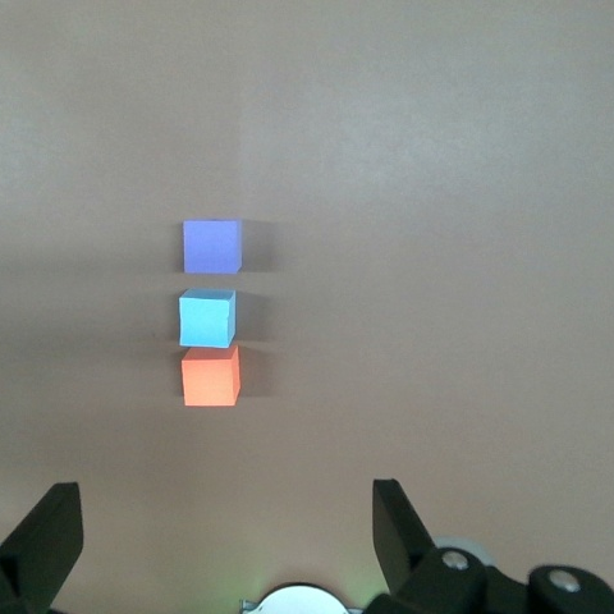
Q: lateral offset of the blue block @ 207,310 from the end effector's fingertips. (Unit: centimetres) Reply in plain English.

For the blue block @ 207,310: 4.7 centimetres left.

Can you confirm the orange block @ 210,370 lies to the right of the end effector? Return a boolean.

False

Would the gripper still be short of the orange block @ 210,370 after advancing 23 centimetres in the direction it points? Return a boolean.

True

